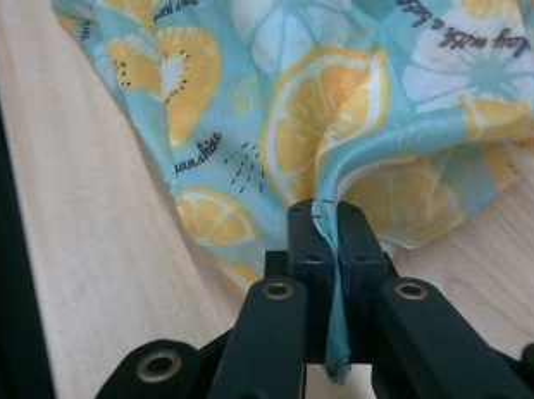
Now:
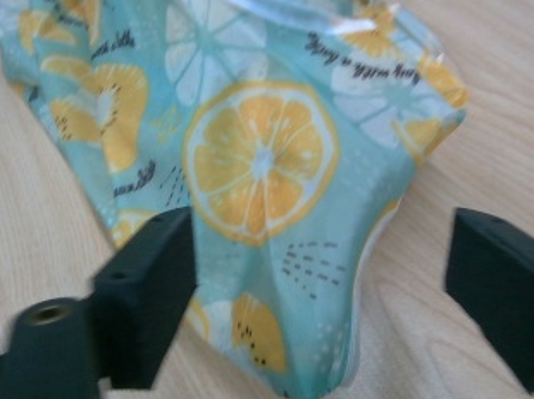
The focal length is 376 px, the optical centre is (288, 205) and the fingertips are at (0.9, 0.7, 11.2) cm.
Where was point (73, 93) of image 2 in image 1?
[133, 33]
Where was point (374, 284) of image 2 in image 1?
[446, 283]
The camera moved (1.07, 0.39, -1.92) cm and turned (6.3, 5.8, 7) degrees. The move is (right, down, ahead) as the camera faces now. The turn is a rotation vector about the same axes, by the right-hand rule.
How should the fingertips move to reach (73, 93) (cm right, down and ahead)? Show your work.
Match in image 1: (133, 33)
Lens distortion: small
With the camera's turn undone = (133, 33) rotated by (-6.3, -5.8, -7) degrees = (76, 96)
Shift in x = 76 - 73 = 3 px, too small to triangulate
Depth by eye ≈ 18.0 cm
Right of the camera = (x - centre x) · depth / focal length = (73 - 288) · 18.0 / 376 = -10.3 cm
Down from the camera = (y - centre y) · depth / focal length = (93 - 205) · 18.0 / 376 = -5.4 cm
Offset = (right, down, depth) - fingertips = (-10.3, -5.4, 18.0) - (0.9, 0.7, 11.2) = (-11.2, -6.1, 6.8) cm
Is that point where the fingertips would close? no
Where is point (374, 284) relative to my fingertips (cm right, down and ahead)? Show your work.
Match in image 1: (446, 283)
Lens distortion: small
With the camera's turn undone = (446, 283) rotated by (-6.3, -5.8, -7) degrees = (417, 306)
Shift in x = 417 - 374 = 43 px
Pixels from centre = 417 - 288 = 129 px
Depth = (focal length · move right - pixels from centre · move ahead) / shift = (376 · 1.07 - 129 · (-1.92)) / 43 = (402.32 - (-247.68)) / 43 = 650 / 43 = 15.1 cm
Right of the camera = (x - centre x) · depth / focal length = (374 - 288) · 15.1 / 376 = 3.5 cm
Down from the camera = (y - centre y) · depth / focal length = (284 - 205) · 15.1 / 376 = 3.2 cm
Offset = (right, down, depth) - fingertips = (3.5, 3.2, 15.1) - (0.9, 0.7, 11.2) = (2.6, 2.5, 3.9) cm
Is that point where the fingertips would close? no
